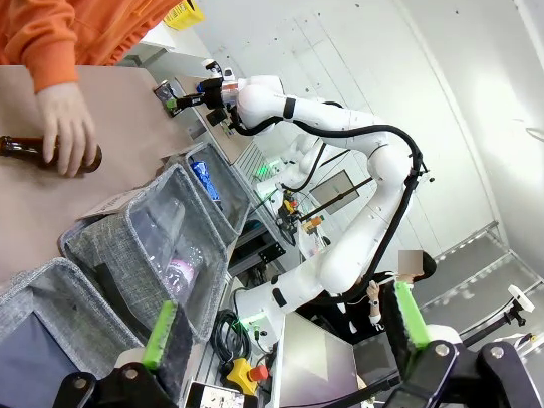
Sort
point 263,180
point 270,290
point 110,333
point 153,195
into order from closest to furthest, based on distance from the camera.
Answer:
point 110,333, point 153,195, point 270,290, point 263,180

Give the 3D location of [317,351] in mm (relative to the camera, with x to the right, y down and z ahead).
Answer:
(163, 521, 1214)

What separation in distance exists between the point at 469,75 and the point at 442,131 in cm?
69.5

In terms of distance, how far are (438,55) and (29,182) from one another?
3108 millimetres

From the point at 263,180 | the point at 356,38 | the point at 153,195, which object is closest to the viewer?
the point at 153,195

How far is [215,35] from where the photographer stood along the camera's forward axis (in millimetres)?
2983

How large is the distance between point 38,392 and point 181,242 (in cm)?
42.0

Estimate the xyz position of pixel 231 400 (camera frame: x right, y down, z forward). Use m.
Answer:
(-0.084, 0.412, 0.686)

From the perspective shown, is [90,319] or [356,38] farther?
[356,38]

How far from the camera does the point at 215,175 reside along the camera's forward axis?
3.447ft

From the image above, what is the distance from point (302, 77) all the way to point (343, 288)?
246.9cm

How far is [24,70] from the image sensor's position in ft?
1.681

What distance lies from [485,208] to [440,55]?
156.5 cm

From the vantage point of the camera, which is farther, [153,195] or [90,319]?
[153,195]

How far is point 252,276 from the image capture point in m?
2.460

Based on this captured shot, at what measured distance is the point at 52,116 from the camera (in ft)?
1.392

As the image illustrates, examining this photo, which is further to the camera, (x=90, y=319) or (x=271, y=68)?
(x=271, y=68)

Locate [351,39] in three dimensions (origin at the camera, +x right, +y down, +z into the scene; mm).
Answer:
(692, -1415, 2877)

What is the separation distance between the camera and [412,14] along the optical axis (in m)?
2.667

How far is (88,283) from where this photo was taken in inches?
14.04

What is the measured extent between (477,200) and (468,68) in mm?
1388

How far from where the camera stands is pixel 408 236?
3.386 metres

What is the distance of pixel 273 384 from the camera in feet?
3.170
